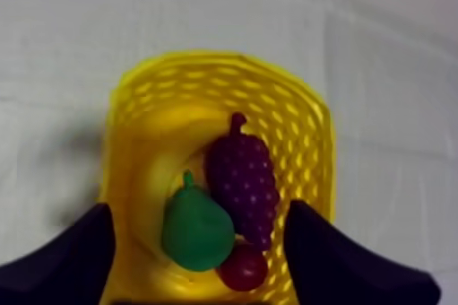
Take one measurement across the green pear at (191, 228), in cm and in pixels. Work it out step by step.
Real size ≈ 6.1 cm
Opposite edges: (165, 253), (218, 204)
Size in pixels = √((218 − 165)² + (253 − 204)²) = 72 px
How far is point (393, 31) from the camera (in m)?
0.46
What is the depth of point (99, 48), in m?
0.34
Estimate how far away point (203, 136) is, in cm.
33.5
